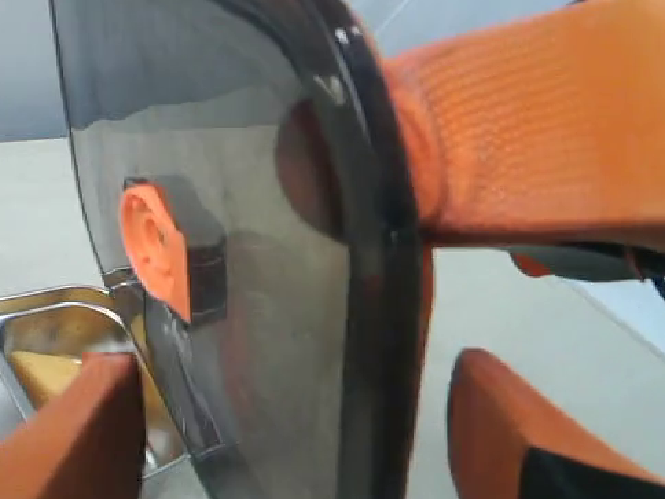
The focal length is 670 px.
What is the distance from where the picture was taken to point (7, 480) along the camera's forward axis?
0.249 feet

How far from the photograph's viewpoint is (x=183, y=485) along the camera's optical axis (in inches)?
17.56

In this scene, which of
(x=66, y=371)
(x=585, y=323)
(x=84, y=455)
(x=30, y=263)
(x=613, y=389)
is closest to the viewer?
(x=84, y=455)

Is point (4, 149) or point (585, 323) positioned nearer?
point (4, 149)

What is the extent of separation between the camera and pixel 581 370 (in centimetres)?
75.0

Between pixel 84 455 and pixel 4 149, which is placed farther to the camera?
pixel 4 149

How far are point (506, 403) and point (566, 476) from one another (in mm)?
18

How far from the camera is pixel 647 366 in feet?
2.67

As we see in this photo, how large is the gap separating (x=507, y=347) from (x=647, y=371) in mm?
191

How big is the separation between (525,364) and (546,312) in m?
0.12

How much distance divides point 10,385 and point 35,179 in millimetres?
300

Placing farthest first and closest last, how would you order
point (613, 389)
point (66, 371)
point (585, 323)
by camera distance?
point (585, 323)
point (613, 389)
point (66, 371)

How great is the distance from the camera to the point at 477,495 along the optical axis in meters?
0.11

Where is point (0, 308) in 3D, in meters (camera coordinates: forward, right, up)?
(0.428, -0.214, -0.038)

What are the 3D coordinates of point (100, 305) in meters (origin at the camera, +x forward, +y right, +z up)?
(0.470, -0.163, -0.040)

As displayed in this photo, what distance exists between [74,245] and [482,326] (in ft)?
1.40

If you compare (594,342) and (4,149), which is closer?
(4,149)

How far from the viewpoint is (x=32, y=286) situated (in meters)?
0.53

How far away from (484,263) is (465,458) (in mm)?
765

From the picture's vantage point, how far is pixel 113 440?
10.0cm

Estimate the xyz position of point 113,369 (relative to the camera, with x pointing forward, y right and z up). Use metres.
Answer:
(0.105, -0.034, -0.019)

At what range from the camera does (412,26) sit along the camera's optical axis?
1.00 metres

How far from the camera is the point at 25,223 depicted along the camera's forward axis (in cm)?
58.4
